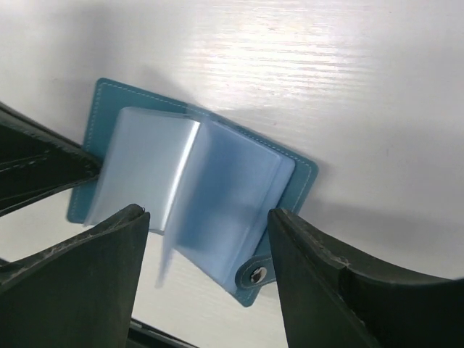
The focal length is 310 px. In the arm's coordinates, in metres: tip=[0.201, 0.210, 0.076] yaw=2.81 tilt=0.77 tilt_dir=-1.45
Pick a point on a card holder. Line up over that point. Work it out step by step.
Card holder: at (198, 180)
Going straight down, the gripper lands at: (242, 185)
Offset right in the picture ≈ -0.033 m
Offset up in the picture ≈ -0.001 m
Picture right, in the arm's axes = (cos(yaw), sin(yaw)) = (cos(2.81), sin(2.81)) = (-0.946, 0.326)
Picture up, in the arm's axes = (-sin(yaw), cos(yaw)) = (-0.326, -0.946)
Move = offset right × picture right + offset up × picture up = -0.033 × (-0.946, 0.326) + (-0.001) × (-0.326, -0.946) = (0.032, -0.010) m
Goal = tip + move = (0.201, 0.210) + (0.032, -0.010) = (0.233, 0.200) m
Length of the move = √(0.032² + (-0.010)²) = 0.034 m
Lined up before moving (within 0.02 m)? 0.034 ≥ 0.02, so no
